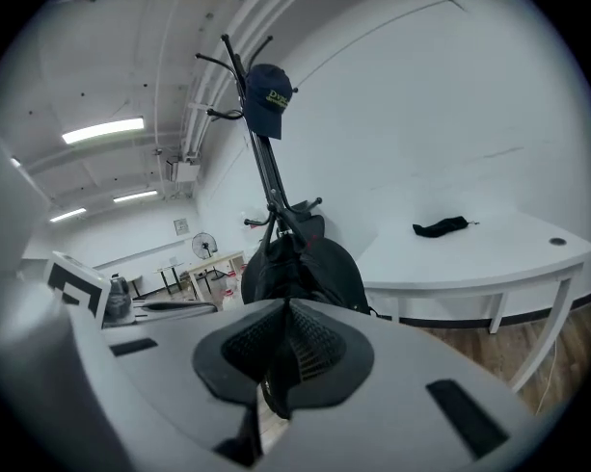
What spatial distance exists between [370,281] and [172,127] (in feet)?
12.124

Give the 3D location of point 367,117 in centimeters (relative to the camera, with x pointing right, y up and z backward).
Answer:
(46.2, 74.4, -70.4)

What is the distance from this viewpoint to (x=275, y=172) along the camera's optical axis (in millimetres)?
377

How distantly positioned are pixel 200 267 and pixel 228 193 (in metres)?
1.305

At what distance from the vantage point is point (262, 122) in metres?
0.327

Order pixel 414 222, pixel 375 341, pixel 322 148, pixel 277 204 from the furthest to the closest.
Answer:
1. pixel 322 148
2. pixel 414 222
3. pixel 277 204
4. pixel 375 341

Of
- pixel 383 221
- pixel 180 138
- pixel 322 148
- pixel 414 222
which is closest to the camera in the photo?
pixel 414 222

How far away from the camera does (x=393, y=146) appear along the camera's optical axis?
675mm

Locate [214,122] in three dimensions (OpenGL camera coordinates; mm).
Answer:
(-1508, 2120, -2066)

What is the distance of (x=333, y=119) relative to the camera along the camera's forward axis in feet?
2.810

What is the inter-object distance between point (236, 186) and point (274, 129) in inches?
75.94

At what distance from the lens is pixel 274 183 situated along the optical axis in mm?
368

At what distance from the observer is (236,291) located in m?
1.397

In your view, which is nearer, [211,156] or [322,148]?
[322,148]

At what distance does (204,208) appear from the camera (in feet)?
11.868

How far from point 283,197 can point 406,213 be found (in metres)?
0.776

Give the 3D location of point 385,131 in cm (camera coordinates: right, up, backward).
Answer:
(54.0, 61.7, -67.3)

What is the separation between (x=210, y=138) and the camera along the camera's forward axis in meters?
2.321

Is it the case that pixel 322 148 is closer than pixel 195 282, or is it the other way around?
pixel 322 148

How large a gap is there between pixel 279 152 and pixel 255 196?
2.141 ft

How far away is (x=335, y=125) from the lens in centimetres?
86.1

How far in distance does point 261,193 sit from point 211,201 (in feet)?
6.929

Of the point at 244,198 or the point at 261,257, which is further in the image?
the point at 244,198
